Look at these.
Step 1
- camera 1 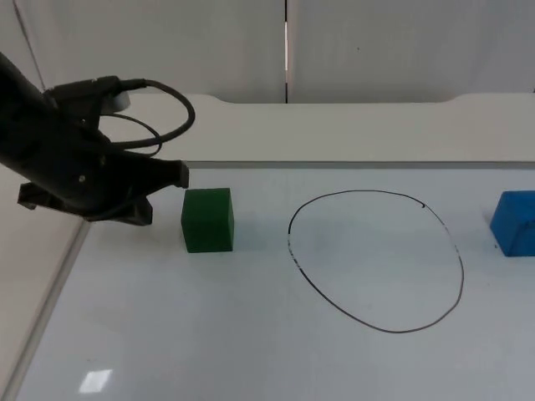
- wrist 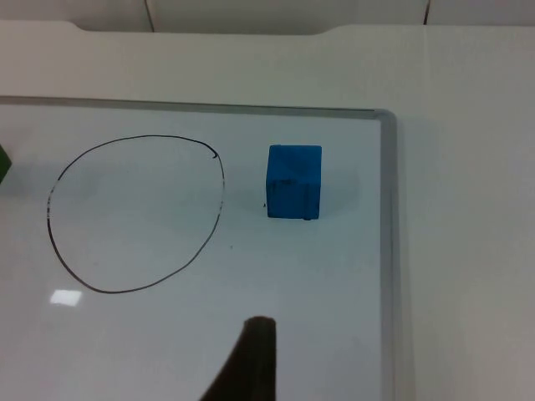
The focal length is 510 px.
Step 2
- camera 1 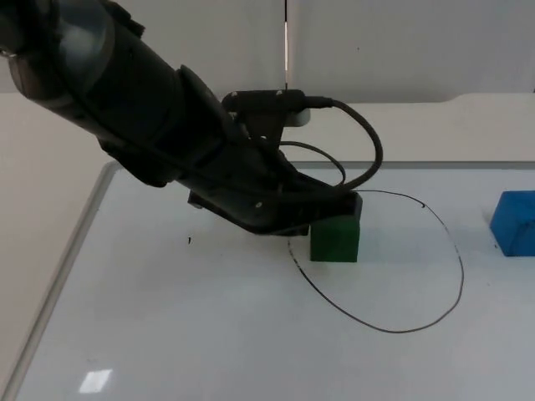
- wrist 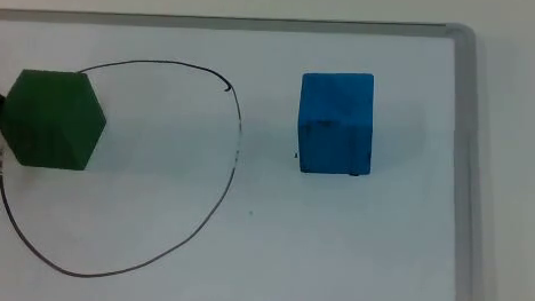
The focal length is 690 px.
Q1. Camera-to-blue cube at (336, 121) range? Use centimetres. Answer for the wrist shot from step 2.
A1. 43.7 cm

